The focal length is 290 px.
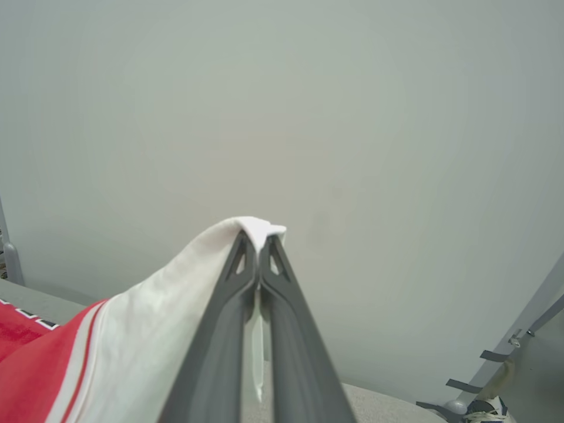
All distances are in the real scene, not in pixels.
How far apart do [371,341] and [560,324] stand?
1510 millimetres

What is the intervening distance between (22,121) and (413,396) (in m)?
0.97

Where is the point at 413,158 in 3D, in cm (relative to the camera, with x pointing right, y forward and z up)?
(18.4, 43.1, 7.4)

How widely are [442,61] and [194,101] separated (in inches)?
13.70

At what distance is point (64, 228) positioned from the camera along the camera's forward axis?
609 mm

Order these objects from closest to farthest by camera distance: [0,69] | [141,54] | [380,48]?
[380,48] → [141,54] → [0,69]

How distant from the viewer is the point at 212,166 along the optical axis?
1.599ft

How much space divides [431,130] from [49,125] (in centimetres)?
67.5

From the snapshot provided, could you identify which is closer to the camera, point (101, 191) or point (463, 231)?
point (463, 231)

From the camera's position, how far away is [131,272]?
0.61 m

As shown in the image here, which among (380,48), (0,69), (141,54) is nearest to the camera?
(380,48)

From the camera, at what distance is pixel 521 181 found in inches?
16.55

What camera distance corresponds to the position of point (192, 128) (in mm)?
469

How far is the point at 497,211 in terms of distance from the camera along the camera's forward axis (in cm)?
44.1

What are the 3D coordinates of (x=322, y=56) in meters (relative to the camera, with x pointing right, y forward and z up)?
(0.054, 0.400, 0.211)

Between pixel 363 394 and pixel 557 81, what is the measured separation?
19.01 inches

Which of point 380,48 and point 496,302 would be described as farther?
point 496,302

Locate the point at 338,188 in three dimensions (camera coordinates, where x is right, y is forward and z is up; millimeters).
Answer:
(85, 465, 36)

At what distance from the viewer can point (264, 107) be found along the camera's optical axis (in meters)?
0.44

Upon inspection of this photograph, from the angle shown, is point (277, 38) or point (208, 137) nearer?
point (277, 38)

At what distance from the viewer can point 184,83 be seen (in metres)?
0.45

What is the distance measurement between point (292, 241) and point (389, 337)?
0.836 ft

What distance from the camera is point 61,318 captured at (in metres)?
0.40
